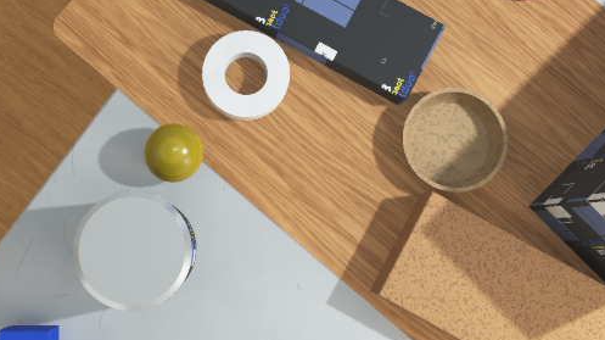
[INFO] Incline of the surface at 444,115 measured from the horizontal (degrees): 0°
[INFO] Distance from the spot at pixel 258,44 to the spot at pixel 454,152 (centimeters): 17 cm
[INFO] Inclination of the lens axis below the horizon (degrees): 83°
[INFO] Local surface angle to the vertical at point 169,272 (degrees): 90°
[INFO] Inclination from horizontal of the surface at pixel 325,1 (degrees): 0°
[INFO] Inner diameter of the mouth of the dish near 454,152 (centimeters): 7 cm
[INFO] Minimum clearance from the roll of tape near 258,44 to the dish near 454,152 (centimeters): 9 cm
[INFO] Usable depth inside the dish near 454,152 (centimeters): 2 cm
